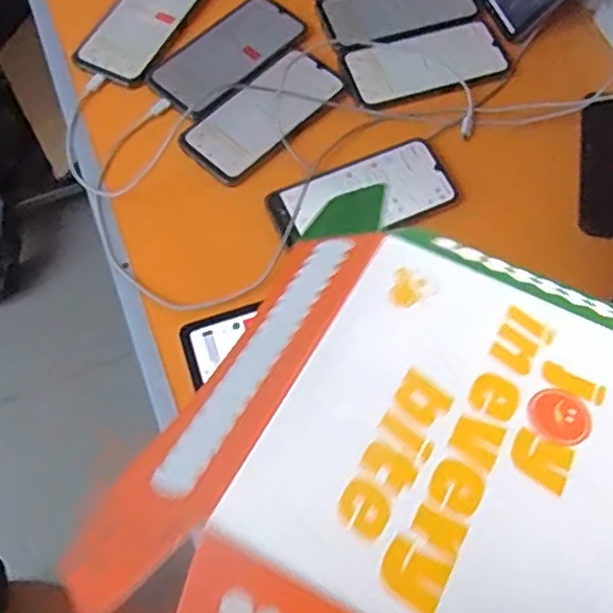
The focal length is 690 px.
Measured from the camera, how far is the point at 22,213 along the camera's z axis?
1.51 meters

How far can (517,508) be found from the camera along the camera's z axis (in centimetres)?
17.4

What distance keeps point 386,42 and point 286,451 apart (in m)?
0.63

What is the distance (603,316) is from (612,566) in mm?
79

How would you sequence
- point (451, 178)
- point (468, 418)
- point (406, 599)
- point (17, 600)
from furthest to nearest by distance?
point (451, 178) → point (17, 600) → point (468, 418) → point (406, 599)

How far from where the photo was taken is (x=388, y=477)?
0.585ft

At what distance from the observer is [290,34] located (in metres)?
0.72

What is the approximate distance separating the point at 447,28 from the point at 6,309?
1.21m

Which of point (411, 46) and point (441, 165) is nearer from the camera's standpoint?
point (441, 165)

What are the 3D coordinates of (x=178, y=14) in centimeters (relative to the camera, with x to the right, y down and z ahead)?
(-13.6, -31.1, 73.3)

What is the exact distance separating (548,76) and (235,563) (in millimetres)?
667

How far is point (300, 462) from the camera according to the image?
0.18 metres

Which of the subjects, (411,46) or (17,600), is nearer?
(17,600)

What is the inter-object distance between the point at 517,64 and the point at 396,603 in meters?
0.67

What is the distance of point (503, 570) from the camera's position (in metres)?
0.17

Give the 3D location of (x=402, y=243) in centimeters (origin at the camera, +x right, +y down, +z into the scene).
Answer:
(3.1, -2.0, 22.3)

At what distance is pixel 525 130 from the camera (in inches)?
26.39

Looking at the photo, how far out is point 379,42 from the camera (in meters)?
0.72

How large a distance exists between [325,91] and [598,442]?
1.855ft

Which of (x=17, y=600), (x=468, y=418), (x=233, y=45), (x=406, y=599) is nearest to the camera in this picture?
(x=406, y=599)

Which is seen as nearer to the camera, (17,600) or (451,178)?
(17,600)

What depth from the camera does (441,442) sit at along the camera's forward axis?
7.23 inches

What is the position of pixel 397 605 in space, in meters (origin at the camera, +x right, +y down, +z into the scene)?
(0.021, 0.070, 0.163)
